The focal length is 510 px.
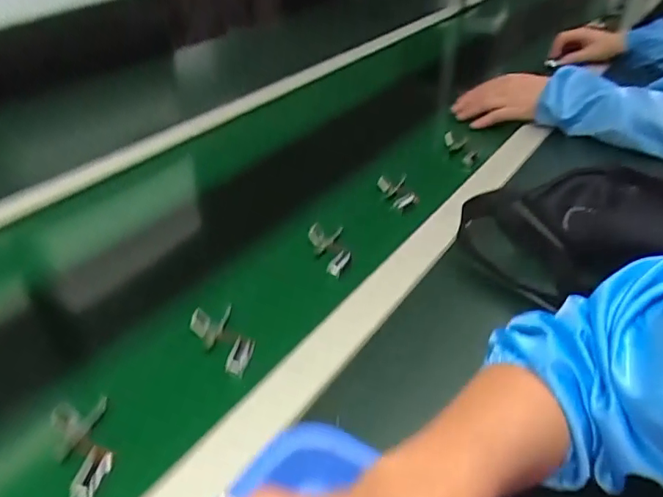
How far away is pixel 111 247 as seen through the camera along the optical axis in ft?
3.722

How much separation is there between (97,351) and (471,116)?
3.418ft

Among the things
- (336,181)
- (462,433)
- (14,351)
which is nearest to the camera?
(462,433)

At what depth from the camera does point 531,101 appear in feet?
2.502

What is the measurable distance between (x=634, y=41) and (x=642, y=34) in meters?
0.017

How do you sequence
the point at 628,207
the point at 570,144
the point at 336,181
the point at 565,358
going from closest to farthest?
1. the point at 565,358
2. the point at 628,207
3. the point at 570,144
4. the point at 336,181

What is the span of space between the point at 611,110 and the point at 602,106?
13mm

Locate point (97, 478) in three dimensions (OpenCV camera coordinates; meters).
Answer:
(-0.154, 0.152, 0.339)

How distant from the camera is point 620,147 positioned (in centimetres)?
69.7

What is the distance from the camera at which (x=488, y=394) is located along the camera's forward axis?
0.283m

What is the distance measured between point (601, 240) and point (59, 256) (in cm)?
106.6

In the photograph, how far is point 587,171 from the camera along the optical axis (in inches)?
19.21

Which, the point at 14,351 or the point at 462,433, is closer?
the point at 462,433

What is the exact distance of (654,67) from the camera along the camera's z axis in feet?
3.193

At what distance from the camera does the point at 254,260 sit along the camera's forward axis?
44.26 inches

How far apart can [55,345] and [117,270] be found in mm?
269

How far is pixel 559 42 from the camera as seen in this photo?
3.396 ft

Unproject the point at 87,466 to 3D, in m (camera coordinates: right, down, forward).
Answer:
(-0.164, 0.146, 0.343)

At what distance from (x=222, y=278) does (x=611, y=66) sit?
918 millimetres

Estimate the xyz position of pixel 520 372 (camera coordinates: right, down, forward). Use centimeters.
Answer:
(11.0, 7.2, 29.9)

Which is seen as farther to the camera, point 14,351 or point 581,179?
point 14,351

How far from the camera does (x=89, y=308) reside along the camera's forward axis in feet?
3.985

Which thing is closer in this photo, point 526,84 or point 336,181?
point 526,84
